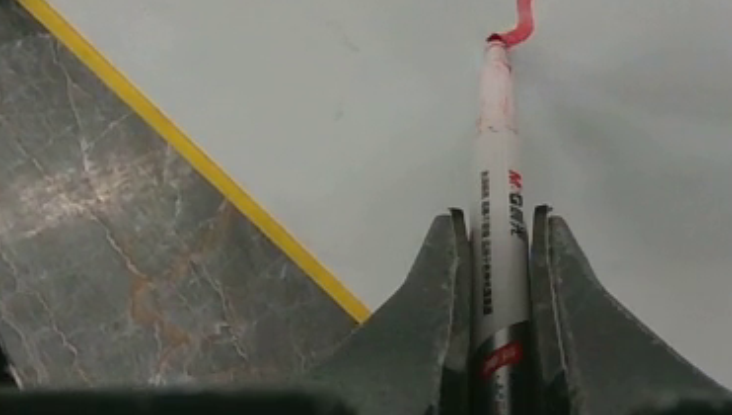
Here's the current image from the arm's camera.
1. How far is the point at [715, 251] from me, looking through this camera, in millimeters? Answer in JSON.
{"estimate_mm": 193}
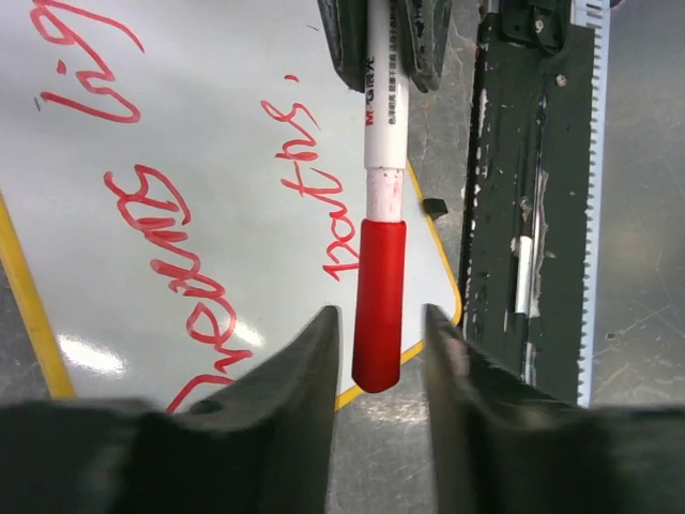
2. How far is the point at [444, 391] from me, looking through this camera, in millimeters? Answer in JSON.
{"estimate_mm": 85}
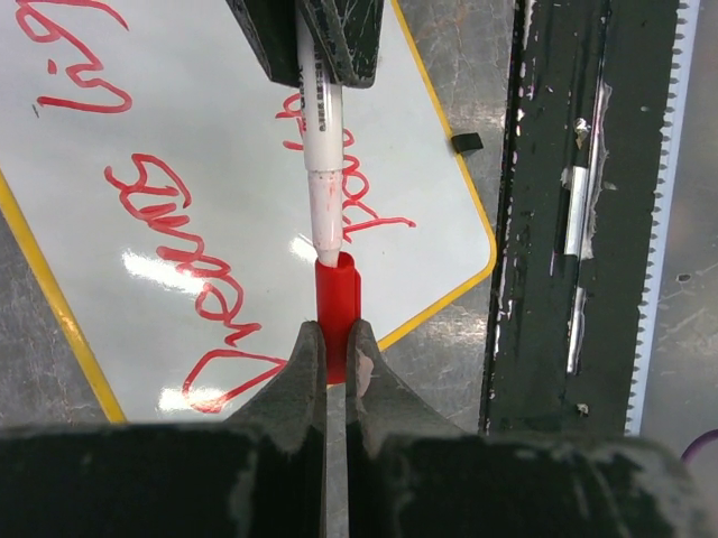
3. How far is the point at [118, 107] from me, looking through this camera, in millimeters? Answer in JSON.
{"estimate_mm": 222}
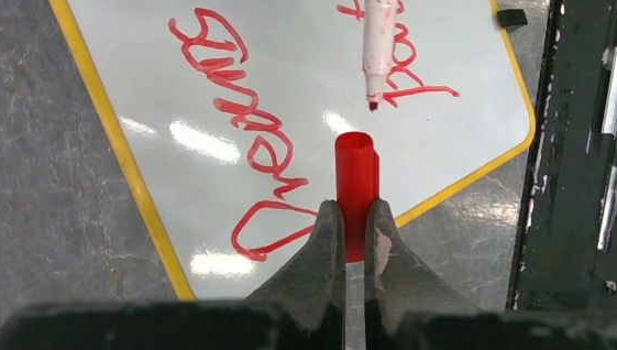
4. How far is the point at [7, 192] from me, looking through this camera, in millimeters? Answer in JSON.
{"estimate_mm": 460}
